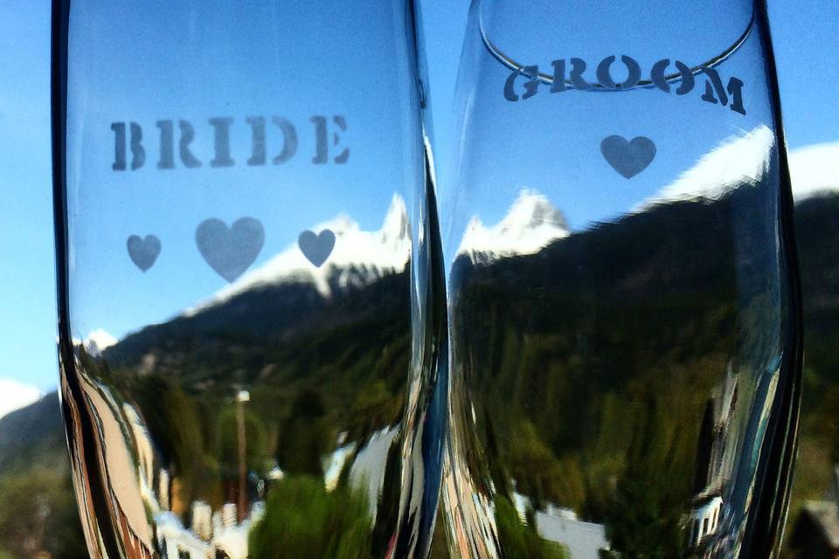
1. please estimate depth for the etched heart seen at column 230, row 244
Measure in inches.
8.7
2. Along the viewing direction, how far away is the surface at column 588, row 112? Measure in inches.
9.8
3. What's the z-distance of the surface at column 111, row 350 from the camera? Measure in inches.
8.9
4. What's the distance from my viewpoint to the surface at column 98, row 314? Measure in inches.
8.9
